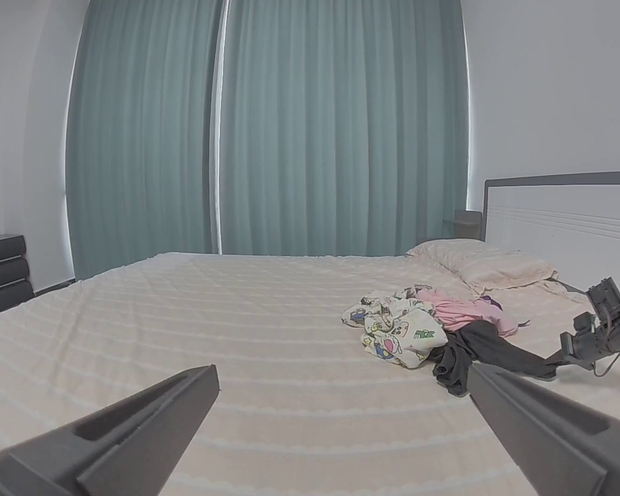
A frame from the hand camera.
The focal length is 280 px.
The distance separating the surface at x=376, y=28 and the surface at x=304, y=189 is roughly 1.30 m.
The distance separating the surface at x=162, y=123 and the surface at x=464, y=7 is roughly 2.45 m.
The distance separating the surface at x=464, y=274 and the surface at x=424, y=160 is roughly 1.10 m.
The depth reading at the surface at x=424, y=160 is 1.77 m.
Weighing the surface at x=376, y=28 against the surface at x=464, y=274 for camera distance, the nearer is the surface at x=464, y=274.
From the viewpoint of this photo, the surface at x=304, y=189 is 1.87 m away.
